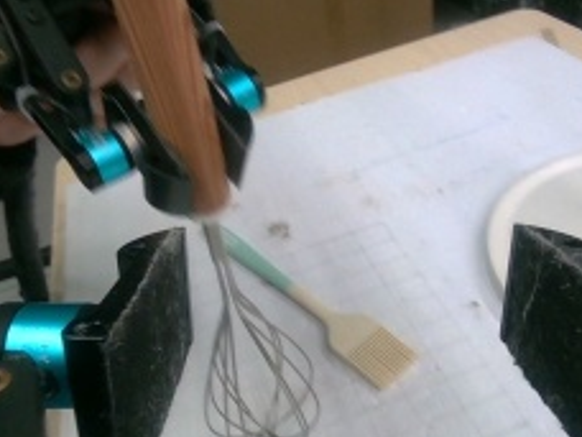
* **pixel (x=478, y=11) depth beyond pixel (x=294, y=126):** 1565mm
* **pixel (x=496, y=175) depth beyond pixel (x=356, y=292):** 66mm
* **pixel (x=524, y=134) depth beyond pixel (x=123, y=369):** 389mm
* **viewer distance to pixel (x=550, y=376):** 90mm
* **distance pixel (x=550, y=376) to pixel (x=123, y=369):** 67mm
